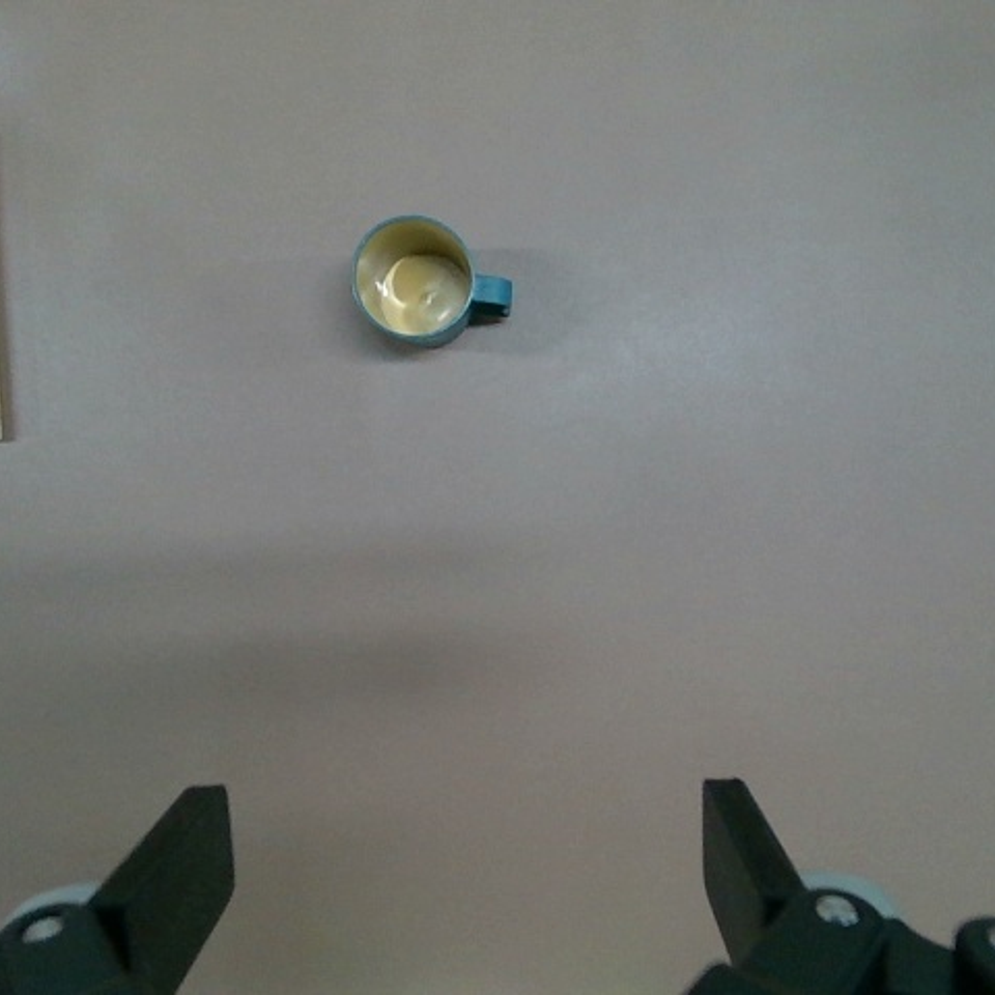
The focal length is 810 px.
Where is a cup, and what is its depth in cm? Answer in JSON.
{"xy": [419, 289], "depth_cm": 62.0}
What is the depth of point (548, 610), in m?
0.65
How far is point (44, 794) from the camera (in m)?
0.67
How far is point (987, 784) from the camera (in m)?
0.66
